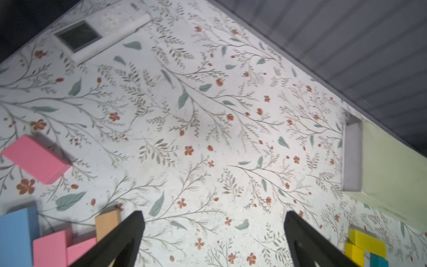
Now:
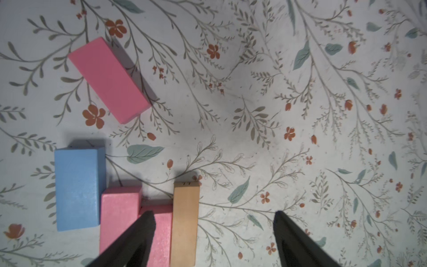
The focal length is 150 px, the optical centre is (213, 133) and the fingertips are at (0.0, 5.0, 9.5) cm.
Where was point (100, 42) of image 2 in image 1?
[24, 137]
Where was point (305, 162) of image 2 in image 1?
[208, 166]
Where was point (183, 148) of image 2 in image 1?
[102, 186]
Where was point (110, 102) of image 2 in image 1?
[36, 173]
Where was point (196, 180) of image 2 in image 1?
[118, 208]
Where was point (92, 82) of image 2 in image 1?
[21, 164]
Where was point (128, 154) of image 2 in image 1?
[57, 205]
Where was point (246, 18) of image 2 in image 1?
[134, 90]
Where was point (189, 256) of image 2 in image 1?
out of view
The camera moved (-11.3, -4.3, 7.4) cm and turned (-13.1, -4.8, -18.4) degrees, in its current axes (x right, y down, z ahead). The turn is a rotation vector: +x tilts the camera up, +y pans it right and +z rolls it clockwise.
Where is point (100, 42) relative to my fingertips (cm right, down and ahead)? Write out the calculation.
Same point in image 1: (24, 137)
Lens distortion: small
Corrected for the turn = (24, 137) rotated by (13.1, 4.8, 18.4) degrees = (56, 47)
Shift in x = 56 − 100 = -44 px
Pixels from centre = 56 − 213 = -157 px
Depth = (focal length × move right − pixels from centre × move ahead) ÷ shift = (150 × (-11.3) − (-157) × 7.4) ÷ (-44) = (-1695 − (-1161.8)) ÷ (-44) = -533.2 ÷ (-44) = 12.1 cm
Right of the camera ≈ -9.1 cm
Down from the camera ≈ -6.9 cm
Offset = (right, down, depth) − fingertips = (-9.1, -6.9, 12.1) − (0.0, 5.0, 9.5) = (-9.1, -11.9, 2.6) cm
Between the fingers? no
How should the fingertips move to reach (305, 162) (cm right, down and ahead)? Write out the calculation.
Same point in image 1: (208, 166)
Lens distortion: small
Corrected for the turn = (208, 166) rotated by (13.1, 4.8, 18.4) degrees = (216, 131)
Shift in x = 216 − 305 = -89 px
Pixels from centre = 216 − 213 = 3 px
Depth = (focal length × move right − pixels from centre × move ahead) ÷ shift = (150 × (-11.3) − 3 × 7.4) ÷ (-89) = (-1695 − 22.2) ÷ (-89) = -1717.2 ÷ (-89) = 19.3 cm
Right of the camera = (x − centre x) × depth ÷ focal length = (305 − 213) × 19.3 ÷ 150 = 11.8 cm
Down from the camera = (y − centre y) × depth ÷ focal length = (162 − 133) × 19.3 ÷ 150 = 3.7 cm
Offset = (right, down, depth) − fingertips = (11.8, 3.7, 19.3) − (0.0, 5.0, 9.5) = (11.8, -1.3, 9.8) cm
Between the fingers? no
